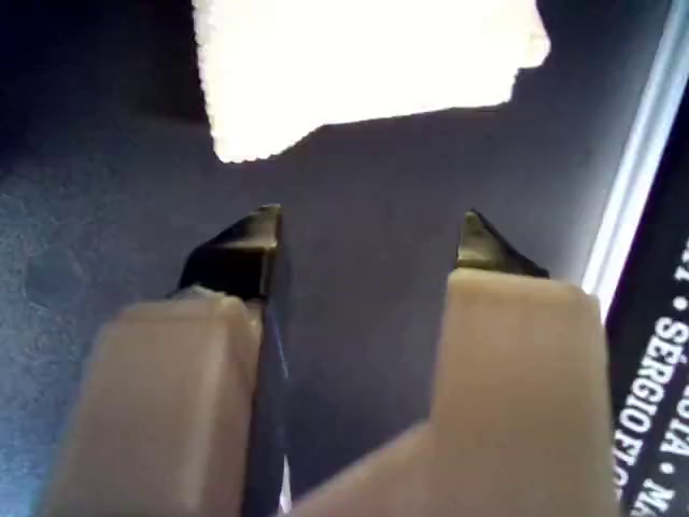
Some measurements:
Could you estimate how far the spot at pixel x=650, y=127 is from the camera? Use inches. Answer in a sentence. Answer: Judging by eye, the spot at pixel x=650, y=127 is 18.4 in from the camera.
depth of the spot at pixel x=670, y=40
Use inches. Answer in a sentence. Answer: The distance between the lens and the spot at pixel x=670, y=40 is 17.4 in.
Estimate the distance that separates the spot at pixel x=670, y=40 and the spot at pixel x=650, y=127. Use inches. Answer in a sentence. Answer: The segment joining the spot at pixel x=670, y=40 and the spot at pixel x=650, y=127 has a length of 2.8 in.
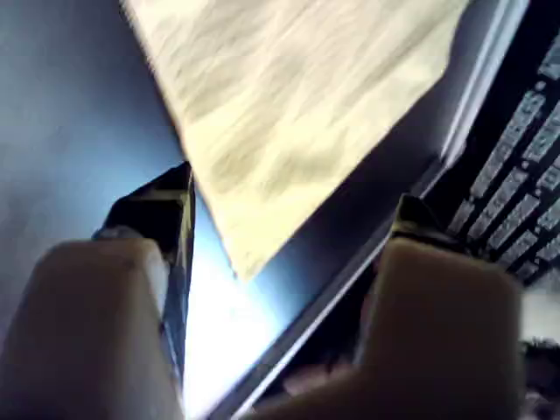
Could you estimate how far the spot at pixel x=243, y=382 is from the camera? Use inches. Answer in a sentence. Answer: Judging by eye, the spot at pixel x=243, y=382 is 24.9 in from the camera.
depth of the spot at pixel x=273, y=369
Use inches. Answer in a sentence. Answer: The distance between the lens and the spot at pixel x=273, y=369 is 25.7 in.
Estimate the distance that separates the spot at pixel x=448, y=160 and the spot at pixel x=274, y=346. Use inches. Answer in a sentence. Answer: The segment joining the spot at pixel x=448, y=160 and the spot at pixel x=274, y=346 has a length of 16.3 in.
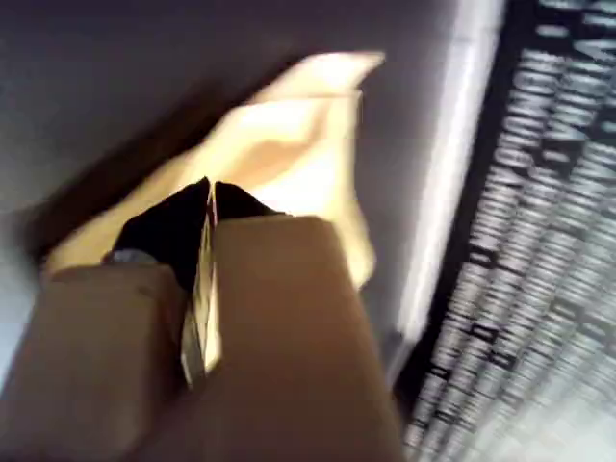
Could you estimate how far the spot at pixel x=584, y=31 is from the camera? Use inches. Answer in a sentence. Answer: Judging by eye, the spot at pixel x=584, y=31 is 19.2 in from the camera.
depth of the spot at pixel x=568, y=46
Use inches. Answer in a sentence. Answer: The distance between the lens and the spot at pixel x=568, y=46 is 19.8 in.
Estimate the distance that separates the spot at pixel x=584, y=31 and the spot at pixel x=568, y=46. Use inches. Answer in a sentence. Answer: The segment joining the spot at pixel x=584, y=31 and the spot at pixel x=568, y=46 has a length of 0.8 in.
